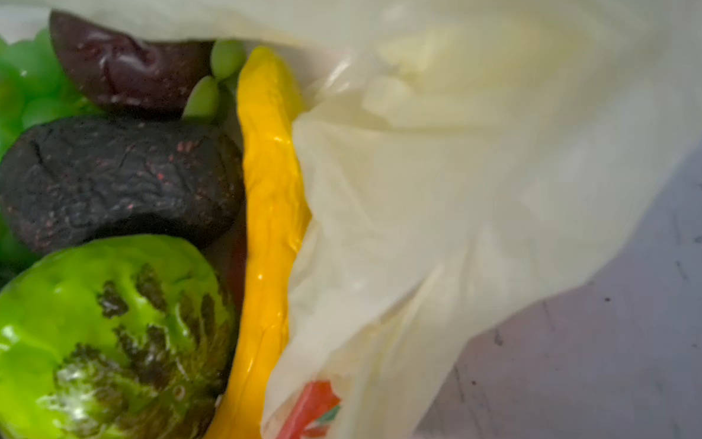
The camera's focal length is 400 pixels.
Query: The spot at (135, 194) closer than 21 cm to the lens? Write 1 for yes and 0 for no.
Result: 1
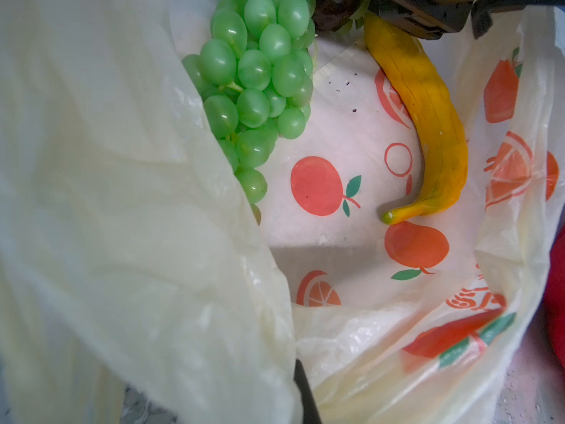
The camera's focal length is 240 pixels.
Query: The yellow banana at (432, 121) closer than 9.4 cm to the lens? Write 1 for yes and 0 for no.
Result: 0
